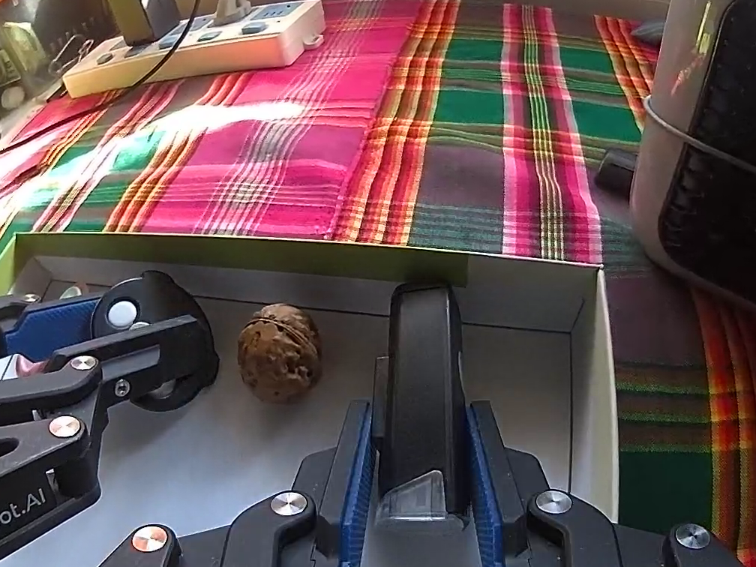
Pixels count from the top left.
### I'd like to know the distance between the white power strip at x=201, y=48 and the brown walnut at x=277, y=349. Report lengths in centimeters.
26.9

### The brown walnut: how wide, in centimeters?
2.4

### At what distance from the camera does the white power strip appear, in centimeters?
26.8

